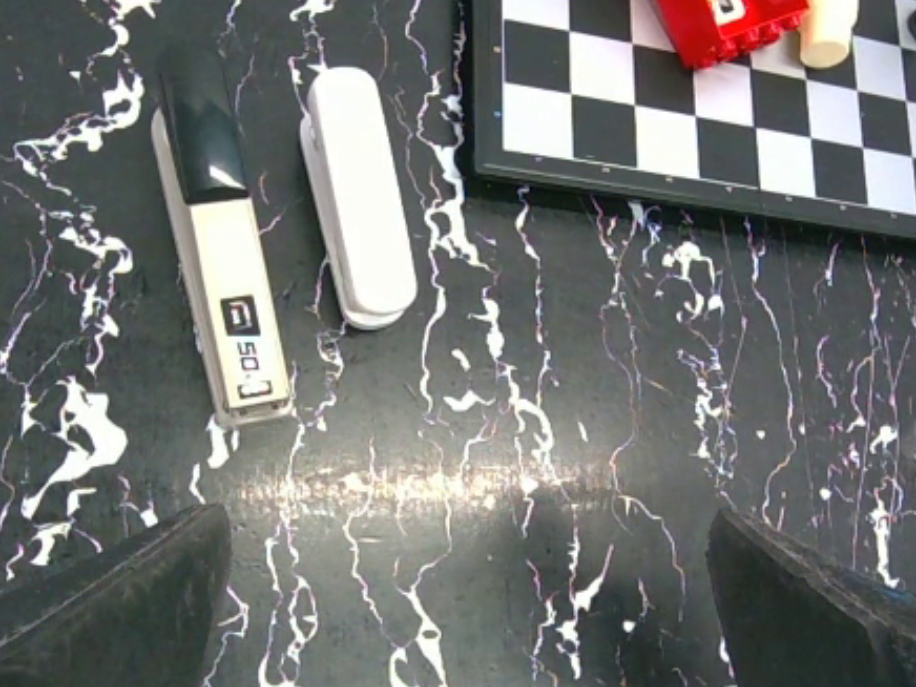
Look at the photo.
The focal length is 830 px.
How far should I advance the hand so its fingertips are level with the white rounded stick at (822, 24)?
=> roughly 14.5in
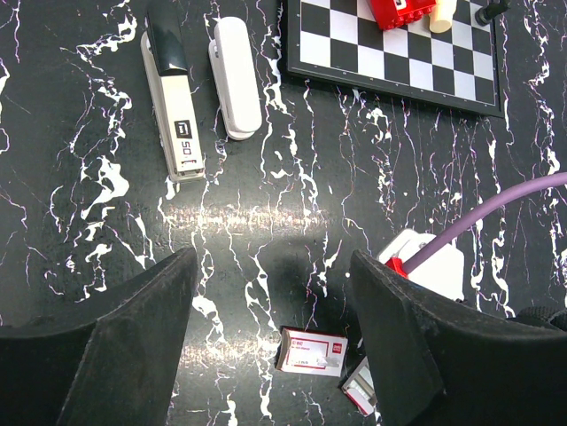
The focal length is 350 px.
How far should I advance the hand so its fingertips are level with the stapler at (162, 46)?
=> roughly 8.4in
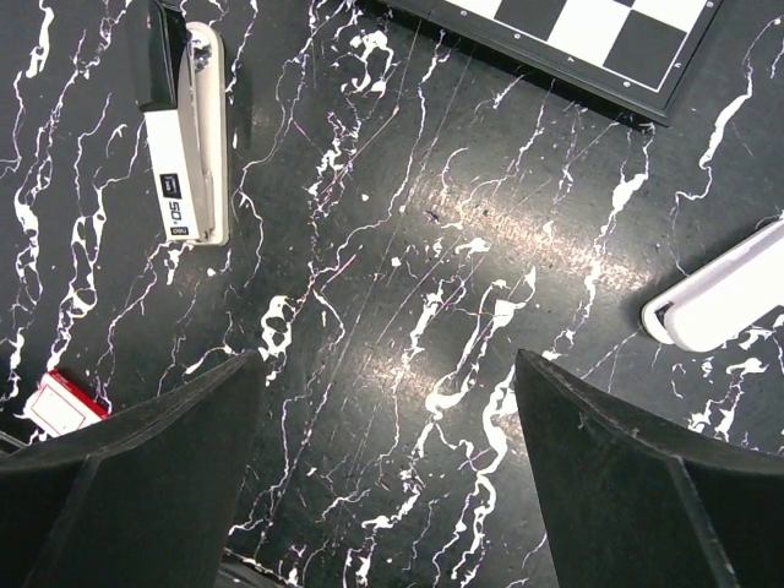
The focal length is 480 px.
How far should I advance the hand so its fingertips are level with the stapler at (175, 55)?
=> roughly 8.5in
